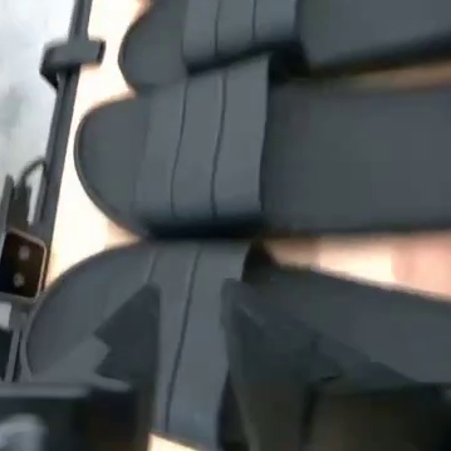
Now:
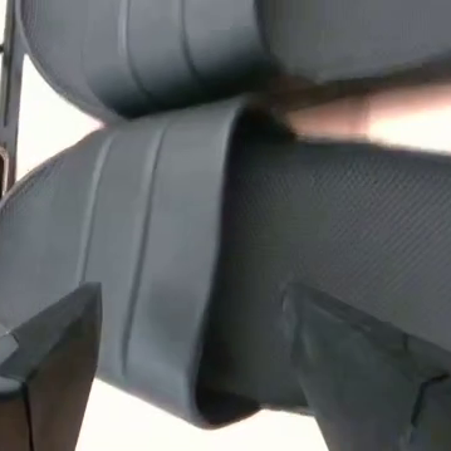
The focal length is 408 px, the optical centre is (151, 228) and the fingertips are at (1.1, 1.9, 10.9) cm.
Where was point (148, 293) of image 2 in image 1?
[182, 363]
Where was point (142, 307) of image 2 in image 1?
[181, 372]
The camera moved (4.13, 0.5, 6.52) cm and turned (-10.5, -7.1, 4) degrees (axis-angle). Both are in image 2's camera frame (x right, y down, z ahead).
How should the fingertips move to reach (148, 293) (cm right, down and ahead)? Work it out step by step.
Match in image 1: (182, 363)
Lens distortion: small
With the camera's turn undone = (182, 363) rotated by (10.5, 7.1, -4) degrees = (238, 281)
Shift in x = 238 - 148 = 90 px
Pixels from centre = 238 - 151 = 87 px
Depth = (focal length * move right - pixels from centre * move ahead) / shift = (408 * 4.13 - 87 * 6.52) / 90 = (1685.04 - 567.24) / 90 = 1117.8 / 90 = 12.4 cm
Right of the camera = (x - centre x) * depth / focal length = (148 - 151) * 12.4 / 408 = -0.1 cm
Down from the camera = (y - centre y) * depth / focal length = (293 - 228) * 12.4 / 408 = 2.0 cm
From the fingertips = (right, down, depth) - fingertips = (-0.1, 2.0, 12.4) - (1.1, 1.9, 10.9) = (-1.2, 0.1, 1.5) cm
Between the fingers? maybe
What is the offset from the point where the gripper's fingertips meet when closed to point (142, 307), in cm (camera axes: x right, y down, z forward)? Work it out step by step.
Match in image 1: (181, 372)
Lens distortion: small
With the camera's turn undone = (181, 372) rotated by (10.5, 7.1, -4) degrees = (237, 290)
Shift in x = 237 - 142 = 95 px
Pixels from centre = 237 - 151 = 86 px
Depth = (focal length * move right - pixels from centre * move ahead) / shift = (408 * 4.13 - 86 * 6.52) / 95 = (1685.04 - 560.72) / 95 = 1124.32 / 95 = 11.8 cm
Right of the camera = (x - centre x) * depth / focal length = (142 - 151) * 11.8 / 408 = -0.3 cm
Down from the camera = (y - centre y) * depth / focal length = (307 - 228) * 11.8 / 408 = 2.3 cm
From the fingertips = (right, down, depth) - fingertips = (-0.3, 2.3, 11.8) - (1.1, 1.9, 10.9) = (-1.4, 0.4, 0.9) cm
Between the fingers? maybe
